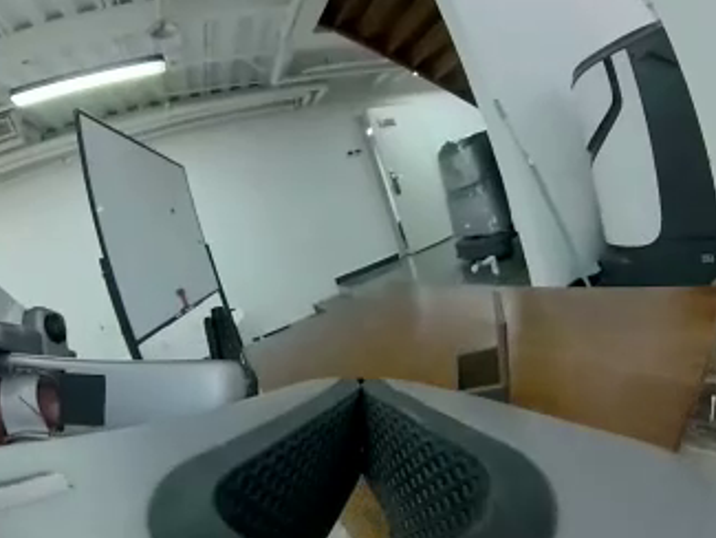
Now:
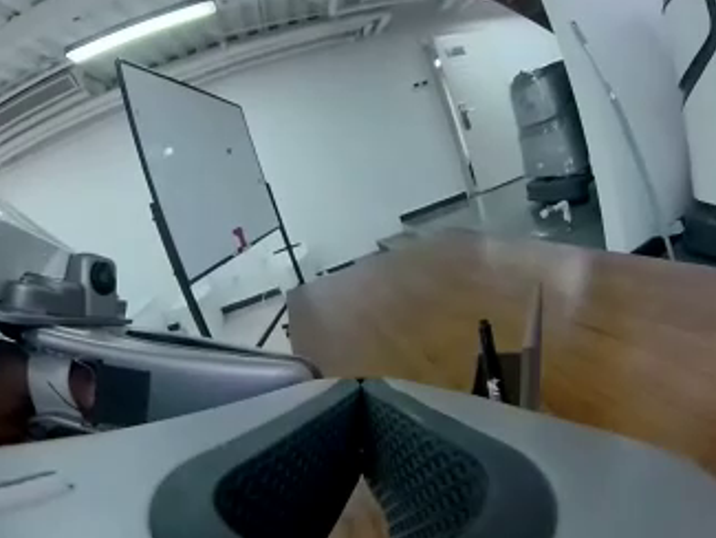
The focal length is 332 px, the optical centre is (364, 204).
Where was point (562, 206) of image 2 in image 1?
[490, 261]
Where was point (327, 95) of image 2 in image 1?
[265, 160]
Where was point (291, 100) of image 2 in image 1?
[230, 163]
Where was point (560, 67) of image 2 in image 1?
[484, 137]
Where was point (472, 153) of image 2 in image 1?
[403, 216]
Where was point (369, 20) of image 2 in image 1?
[307, 91]
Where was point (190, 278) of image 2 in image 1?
[137, 338]
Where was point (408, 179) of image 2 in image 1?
[342, 243]
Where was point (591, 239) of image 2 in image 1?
[520, 288]
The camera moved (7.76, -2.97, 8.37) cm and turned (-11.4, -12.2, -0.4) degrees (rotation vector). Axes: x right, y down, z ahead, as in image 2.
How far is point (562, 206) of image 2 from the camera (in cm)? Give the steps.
In image 1: (490, 261)
Lens distortion: too large to triangulate
Estimated depth ≈ 186.7 cm
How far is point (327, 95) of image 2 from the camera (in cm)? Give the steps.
In image 1: (265, 160)
Lens distortion: small
Corrected for the turn = (265, 160) rotated by (11.4, 12.2, 0.4) degrees = (336, 93)
Shift in x = 336 - 327 = 9 px, too small to triangulate
Estimated depth ≈ 363.9 cm
